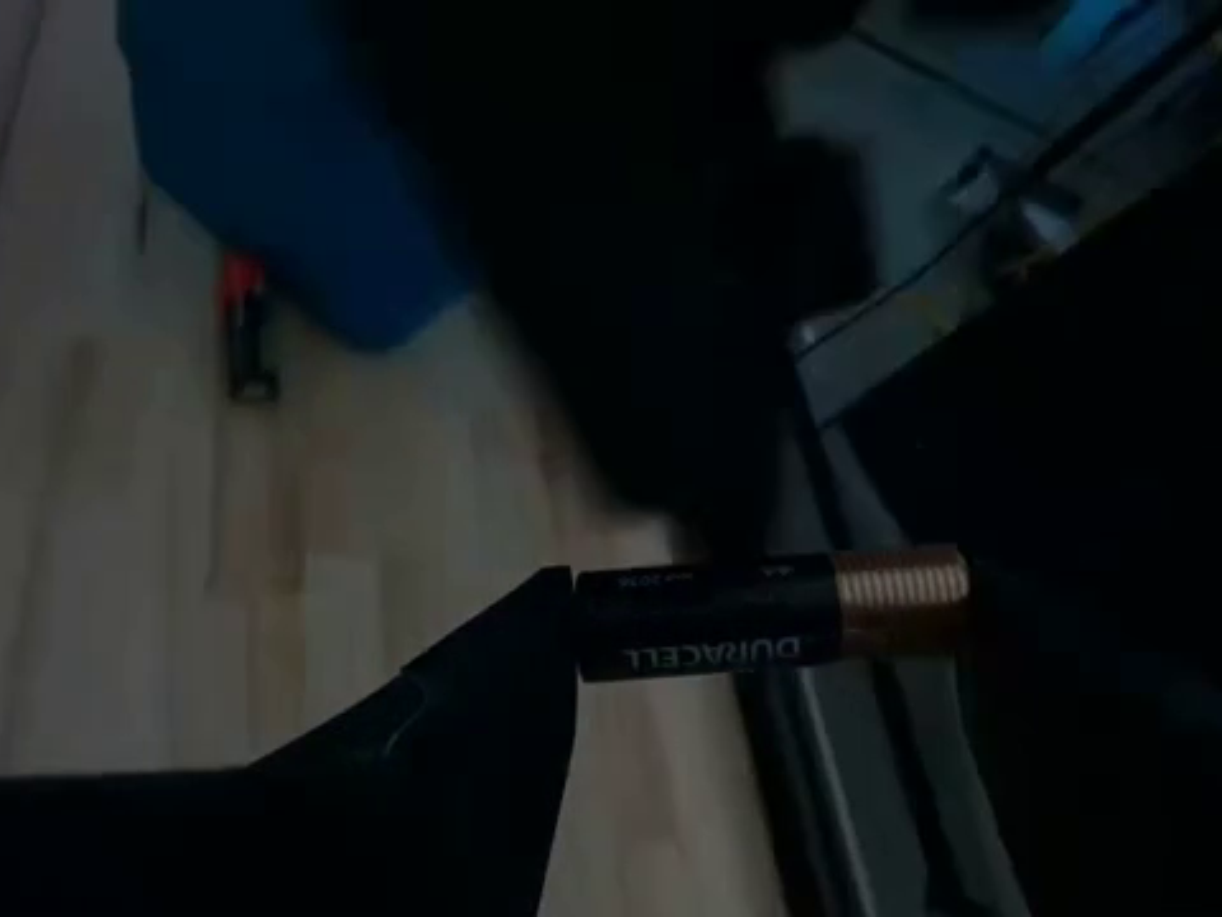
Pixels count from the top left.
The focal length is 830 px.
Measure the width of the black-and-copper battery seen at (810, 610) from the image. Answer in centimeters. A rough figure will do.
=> 1
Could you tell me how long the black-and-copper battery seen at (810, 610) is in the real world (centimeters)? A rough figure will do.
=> 5
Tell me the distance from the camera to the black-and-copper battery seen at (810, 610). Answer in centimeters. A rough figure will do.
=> 9
